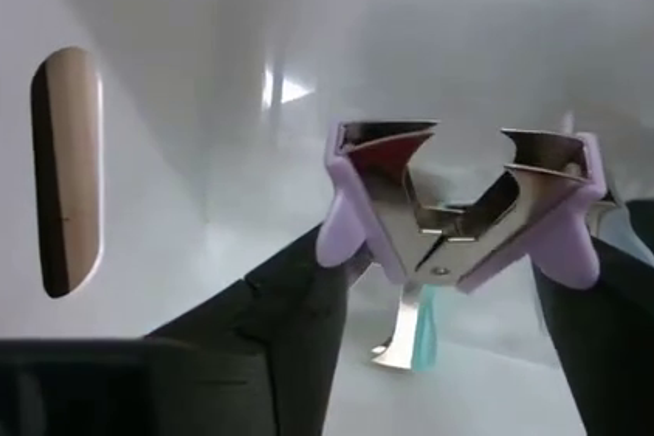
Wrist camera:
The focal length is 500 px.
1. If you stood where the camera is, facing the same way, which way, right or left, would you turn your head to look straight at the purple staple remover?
Right
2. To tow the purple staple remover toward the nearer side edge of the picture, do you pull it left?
No
